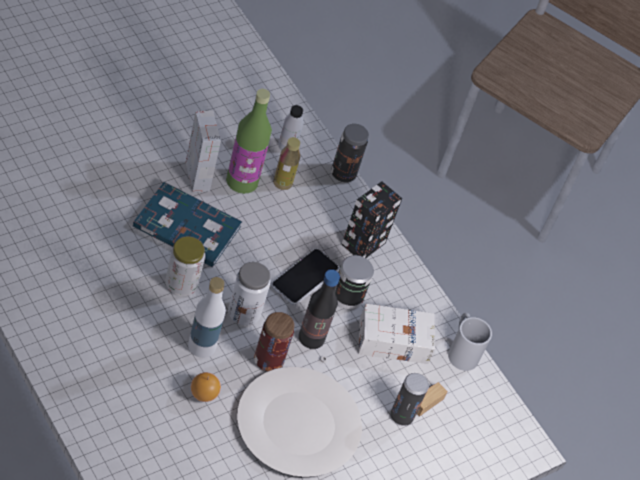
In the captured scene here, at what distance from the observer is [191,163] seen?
3.65 meters

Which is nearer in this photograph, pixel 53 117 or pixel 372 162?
pixel 53 117

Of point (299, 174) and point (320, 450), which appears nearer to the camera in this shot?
point (320, 450)

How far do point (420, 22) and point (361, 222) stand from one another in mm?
2085

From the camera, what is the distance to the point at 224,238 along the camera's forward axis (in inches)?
140.92

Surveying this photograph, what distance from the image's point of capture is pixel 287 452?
3.29 meters

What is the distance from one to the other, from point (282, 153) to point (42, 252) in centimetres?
58.8

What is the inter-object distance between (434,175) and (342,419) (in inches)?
72.71

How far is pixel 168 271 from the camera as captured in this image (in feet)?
11.32

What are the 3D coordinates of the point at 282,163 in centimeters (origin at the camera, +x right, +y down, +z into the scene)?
(-8.6, -17.5, 365.6)

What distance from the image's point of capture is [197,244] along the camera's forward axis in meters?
3.41

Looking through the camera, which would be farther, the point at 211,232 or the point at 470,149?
the point at 470,149

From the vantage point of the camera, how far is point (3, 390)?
4.31 m

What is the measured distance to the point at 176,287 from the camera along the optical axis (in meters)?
3.46

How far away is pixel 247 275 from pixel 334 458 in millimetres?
424

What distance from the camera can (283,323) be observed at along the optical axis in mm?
3318

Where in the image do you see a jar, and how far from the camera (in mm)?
(350, 153), 3684 mm

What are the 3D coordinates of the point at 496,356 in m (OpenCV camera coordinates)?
(0.518, 0.342, 4.696)
